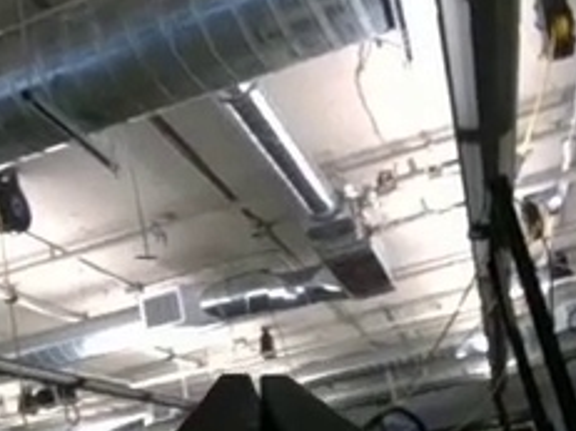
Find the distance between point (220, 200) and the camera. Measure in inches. 171.0 in.
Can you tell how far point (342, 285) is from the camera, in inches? 201.8 in.
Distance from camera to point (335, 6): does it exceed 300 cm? No.
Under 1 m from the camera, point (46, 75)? No.
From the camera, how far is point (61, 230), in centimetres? 424.9 cm.
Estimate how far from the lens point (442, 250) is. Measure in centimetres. 514.5 cm.
